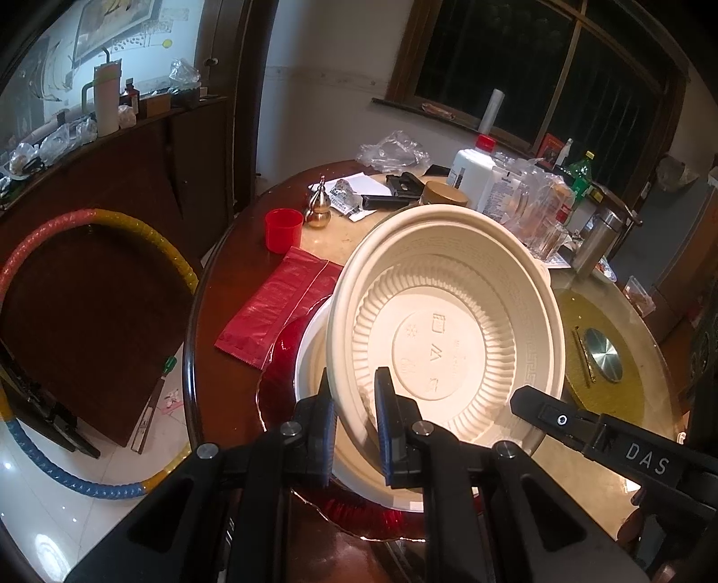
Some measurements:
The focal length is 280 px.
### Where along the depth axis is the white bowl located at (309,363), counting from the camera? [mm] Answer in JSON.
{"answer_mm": 145}

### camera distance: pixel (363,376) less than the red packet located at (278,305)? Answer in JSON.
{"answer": true}

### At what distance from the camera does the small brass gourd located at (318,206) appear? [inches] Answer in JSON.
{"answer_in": 16.0}

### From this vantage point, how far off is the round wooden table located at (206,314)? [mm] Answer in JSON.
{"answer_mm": 280}

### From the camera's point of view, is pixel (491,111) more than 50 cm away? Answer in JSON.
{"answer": true}

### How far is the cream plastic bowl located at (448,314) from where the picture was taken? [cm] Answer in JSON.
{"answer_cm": 17.0}

